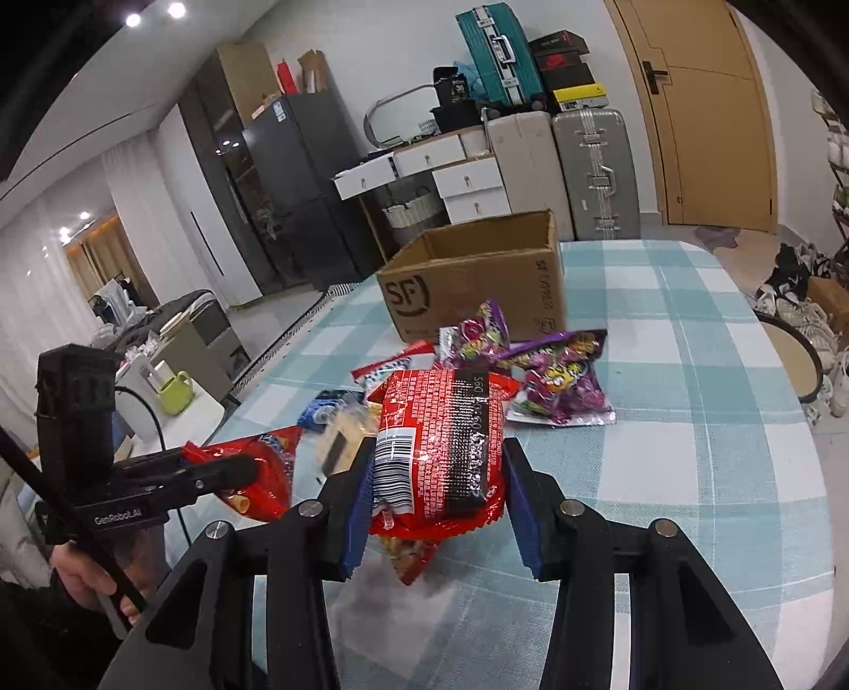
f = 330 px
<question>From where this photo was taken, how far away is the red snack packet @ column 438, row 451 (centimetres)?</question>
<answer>I'd estimate 10.7 centimetres.</answer>
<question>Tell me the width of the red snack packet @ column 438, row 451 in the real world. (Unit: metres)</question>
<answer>0.043 metres wide.</answer>
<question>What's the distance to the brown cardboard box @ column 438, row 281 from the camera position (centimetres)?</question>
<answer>About 39.1 centimetres.</answer>
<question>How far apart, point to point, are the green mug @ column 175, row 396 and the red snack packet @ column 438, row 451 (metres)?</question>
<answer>They're about 1.183 metres apart.</answer>
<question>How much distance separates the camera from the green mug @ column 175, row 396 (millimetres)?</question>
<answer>I'd say 855 millimetres.</answer>
